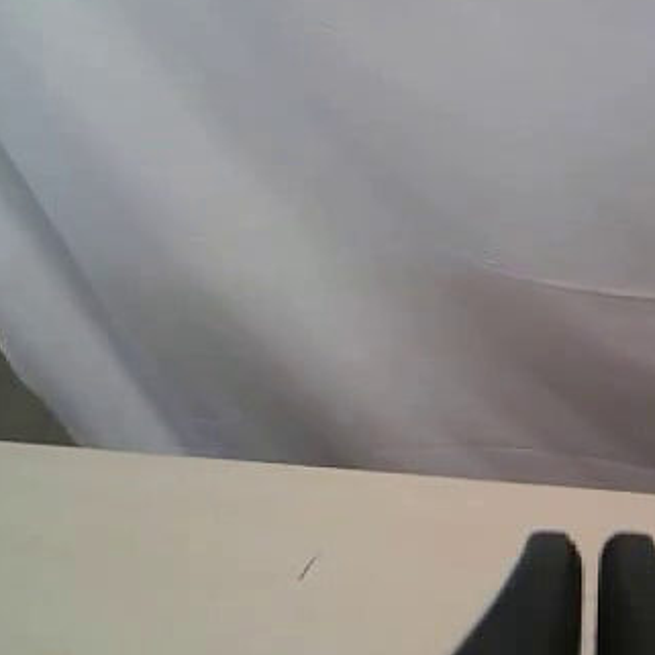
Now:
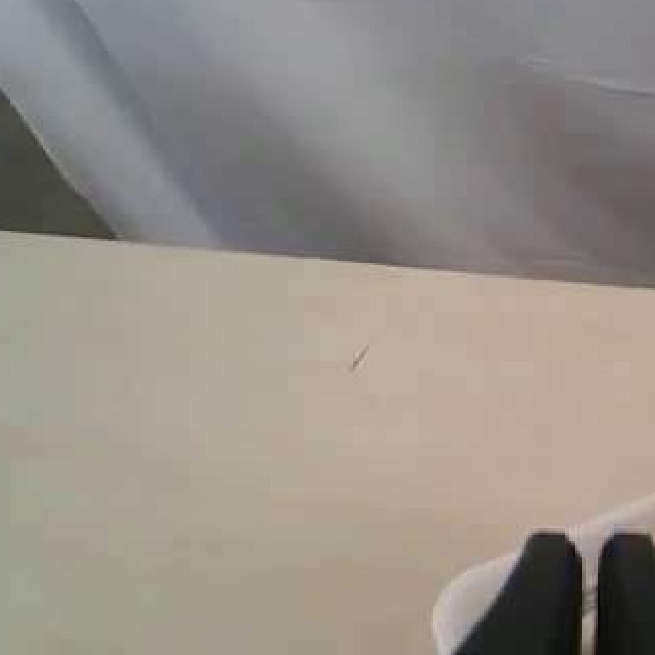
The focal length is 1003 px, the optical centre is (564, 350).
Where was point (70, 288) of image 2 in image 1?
[19, 496]
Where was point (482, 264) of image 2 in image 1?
[436, 454]
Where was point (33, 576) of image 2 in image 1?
out of view
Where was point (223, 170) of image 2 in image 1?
[181, 367]
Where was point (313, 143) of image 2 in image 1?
[271, 341]
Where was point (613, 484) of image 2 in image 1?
out of view
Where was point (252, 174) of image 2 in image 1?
[209, 371]
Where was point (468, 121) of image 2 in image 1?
[423, 320]
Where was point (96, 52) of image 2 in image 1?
[62, 258]
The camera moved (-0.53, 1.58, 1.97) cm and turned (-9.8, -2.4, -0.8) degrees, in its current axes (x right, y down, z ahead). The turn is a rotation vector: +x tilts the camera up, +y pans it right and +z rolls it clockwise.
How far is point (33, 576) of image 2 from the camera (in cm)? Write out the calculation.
In image 1: out of view, so can't triangulate
Depth by eye ≈ 54.5 cm
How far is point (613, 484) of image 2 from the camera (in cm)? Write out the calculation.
In image 1: out of view, so can't triangulate
Depth by eye ≈ 51.1 cm
